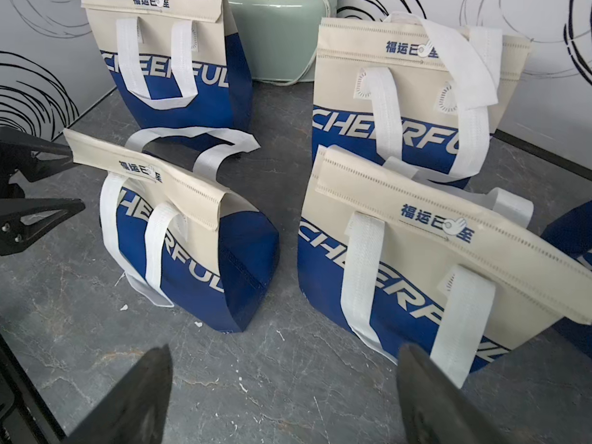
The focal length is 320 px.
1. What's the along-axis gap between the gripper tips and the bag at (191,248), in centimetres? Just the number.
17
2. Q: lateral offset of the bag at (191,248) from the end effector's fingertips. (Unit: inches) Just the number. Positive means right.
-3
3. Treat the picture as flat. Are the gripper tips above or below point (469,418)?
above
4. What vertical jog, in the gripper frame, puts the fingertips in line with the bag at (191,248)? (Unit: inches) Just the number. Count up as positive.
-4
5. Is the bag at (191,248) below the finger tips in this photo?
no
